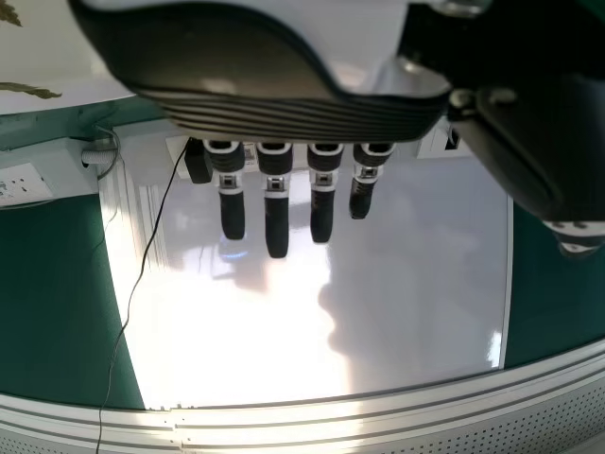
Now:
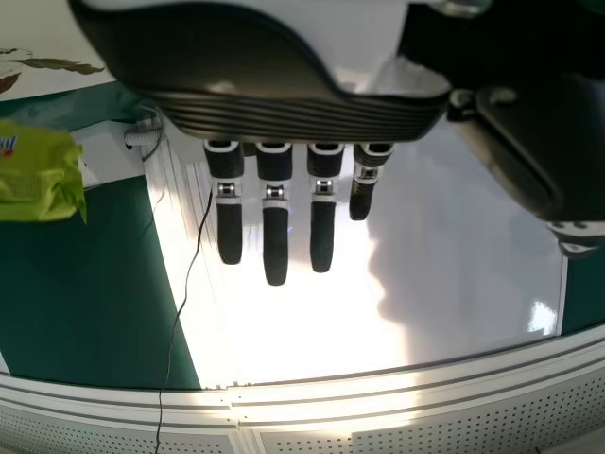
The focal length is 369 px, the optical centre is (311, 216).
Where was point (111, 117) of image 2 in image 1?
[69, 135]
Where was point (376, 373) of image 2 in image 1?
[318, 400]
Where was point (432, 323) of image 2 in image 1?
[374, 354]
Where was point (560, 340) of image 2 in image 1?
[501, 374]
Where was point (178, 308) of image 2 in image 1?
[121, 327]
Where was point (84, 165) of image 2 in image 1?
[41, 179]
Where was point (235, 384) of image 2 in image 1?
[179, 406]
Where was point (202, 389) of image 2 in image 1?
[146, 409]
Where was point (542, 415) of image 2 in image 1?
[484, 446]
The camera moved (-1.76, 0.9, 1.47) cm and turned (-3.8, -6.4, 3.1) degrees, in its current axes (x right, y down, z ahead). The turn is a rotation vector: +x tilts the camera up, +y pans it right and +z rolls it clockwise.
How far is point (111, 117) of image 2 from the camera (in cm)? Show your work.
Same point in image 1: (69, 135)
Lens distortion: too large to triangulate
Depth ≈ 47.6 cm
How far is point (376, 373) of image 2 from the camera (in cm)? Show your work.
Same point in image 1: (318, 400)
Lens distortion: too large to triangulate
Depth ≈ 60.7 cm
